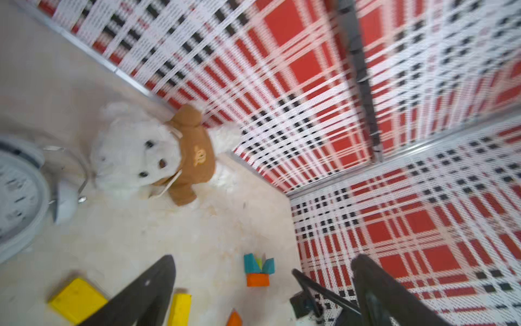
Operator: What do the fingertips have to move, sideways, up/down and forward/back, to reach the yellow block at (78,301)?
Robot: Left by 21.7 centimeters; down by 14.7 centimeters; forward by 6.0 centimeters
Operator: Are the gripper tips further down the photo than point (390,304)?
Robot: No
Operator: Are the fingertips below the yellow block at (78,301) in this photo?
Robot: No
